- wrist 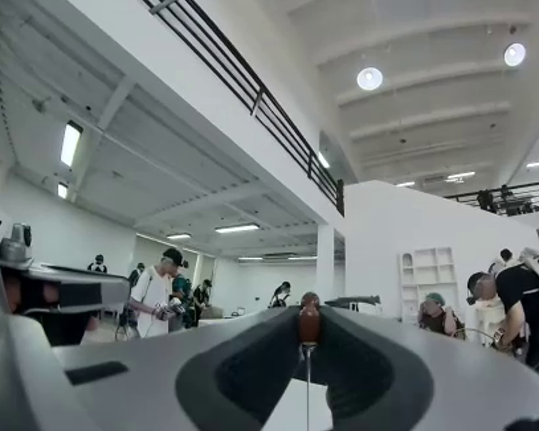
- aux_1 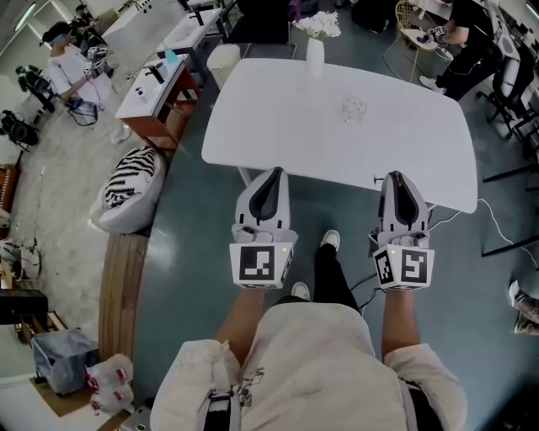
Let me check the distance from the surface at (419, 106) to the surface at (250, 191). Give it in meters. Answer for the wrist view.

6.0

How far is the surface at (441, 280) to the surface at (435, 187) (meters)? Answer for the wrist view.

6.7

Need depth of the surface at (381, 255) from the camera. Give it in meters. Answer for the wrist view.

3.7

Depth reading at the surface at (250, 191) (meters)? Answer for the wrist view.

3.0

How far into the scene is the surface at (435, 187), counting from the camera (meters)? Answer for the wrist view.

7.2

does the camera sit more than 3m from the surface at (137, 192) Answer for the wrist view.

yes

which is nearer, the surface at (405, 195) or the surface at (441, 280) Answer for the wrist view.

surface at (441, 280)

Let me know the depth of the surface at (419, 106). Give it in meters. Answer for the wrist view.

4.6

